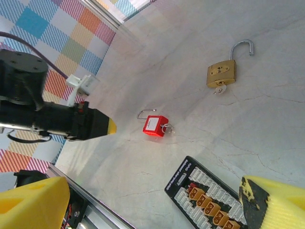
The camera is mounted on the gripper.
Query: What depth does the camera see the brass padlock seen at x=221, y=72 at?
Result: 31.2 centimeters
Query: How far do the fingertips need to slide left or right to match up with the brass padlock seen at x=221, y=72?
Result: right 11.7 centimeters
